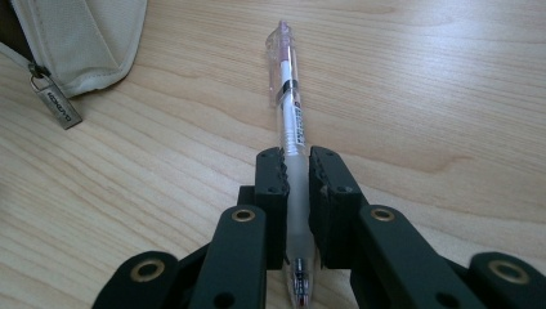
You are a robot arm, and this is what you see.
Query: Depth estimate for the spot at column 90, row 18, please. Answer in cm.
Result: approx. 12.4 cm
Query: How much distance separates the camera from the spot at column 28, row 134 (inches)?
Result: approx. 5.7 in
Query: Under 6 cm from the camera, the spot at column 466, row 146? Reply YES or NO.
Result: NO
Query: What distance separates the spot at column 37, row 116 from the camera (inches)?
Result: approx. 6.0 in
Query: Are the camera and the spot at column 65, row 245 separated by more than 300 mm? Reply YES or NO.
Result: NO
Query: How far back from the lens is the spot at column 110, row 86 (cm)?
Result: approx. 15.9 cm
